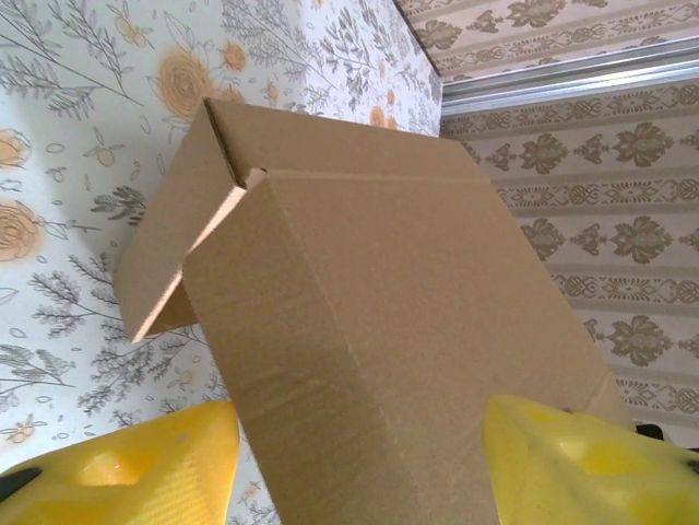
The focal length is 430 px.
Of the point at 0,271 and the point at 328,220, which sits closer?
the point at 328,220

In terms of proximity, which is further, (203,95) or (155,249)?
(203,95)

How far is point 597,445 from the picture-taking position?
0.231 feet

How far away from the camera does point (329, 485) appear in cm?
11.2

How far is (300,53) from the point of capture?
386 mm

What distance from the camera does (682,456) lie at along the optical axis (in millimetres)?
64

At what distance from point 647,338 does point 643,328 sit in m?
0.013

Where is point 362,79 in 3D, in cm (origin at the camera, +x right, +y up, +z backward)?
(1.0, 20.9, -48.3)

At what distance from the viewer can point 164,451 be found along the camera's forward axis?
7.0cm

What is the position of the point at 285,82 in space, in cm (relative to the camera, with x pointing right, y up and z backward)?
(-5.9, 15.7, -36.9)

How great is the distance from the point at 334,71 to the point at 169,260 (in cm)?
32.4

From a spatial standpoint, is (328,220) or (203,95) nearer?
(328,220)

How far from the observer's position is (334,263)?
13.6 cm

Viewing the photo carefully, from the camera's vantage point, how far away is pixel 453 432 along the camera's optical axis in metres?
0.131

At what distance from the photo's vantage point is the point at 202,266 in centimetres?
13.6

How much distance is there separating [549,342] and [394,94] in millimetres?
435

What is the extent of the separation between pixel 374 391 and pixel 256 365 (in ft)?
0.115
